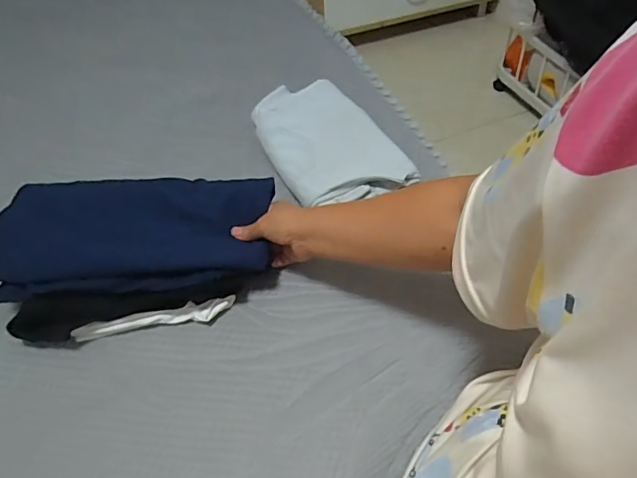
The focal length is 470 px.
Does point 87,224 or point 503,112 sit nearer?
point 87,224

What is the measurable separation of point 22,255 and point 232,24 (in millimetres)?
673

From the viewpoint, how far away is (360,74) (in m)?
0.93

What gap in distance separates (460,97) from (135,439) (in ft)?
5.58

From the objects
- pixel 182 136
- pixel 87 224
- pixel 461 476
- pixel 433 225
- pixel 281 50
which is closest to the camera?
pixel 461 476

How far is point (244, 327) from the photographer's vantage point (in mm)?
579

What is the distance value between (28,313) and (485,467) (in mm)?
511

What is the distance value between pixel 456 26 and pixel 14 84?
1.66 metres

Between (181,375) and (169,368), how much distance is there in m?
0.02

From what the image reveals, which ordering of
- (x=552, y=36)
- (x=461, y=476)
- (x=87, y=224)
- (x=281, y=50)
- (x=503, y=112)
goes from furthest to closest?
(x=503, y=112) → (x=552, y=36) → (x=281, y=50) → (x=87, y=224) → (x=461, y=476)

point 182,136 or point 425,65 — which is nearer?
point 182,136

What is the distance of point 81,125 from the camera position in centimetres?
88.8

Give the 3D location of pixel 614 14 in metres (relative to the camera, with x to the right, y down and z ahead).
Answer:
(0.803, -0.609, 1.229)

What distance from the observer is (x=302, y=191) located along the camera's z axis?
0.68 metres

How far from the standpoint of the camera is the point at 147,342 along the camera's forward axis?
582 millimetres

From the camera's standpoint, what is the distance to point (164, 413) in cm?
52.2

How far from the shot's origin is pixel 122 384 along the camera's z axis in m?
0.55

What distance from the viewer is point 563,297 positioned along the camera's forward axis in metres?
0.23

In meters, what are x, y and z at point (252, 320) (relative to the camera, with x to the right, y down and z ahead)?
(-0.080, 0.100, 0.584)

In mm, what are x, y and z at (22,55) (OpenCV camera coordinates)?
(-577, -358, 958)

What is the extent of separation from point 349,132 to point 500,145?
0.83 meters

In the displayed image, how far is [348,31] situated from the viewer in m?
1.79

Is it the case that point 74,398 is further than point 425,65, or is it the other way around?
point 425,65
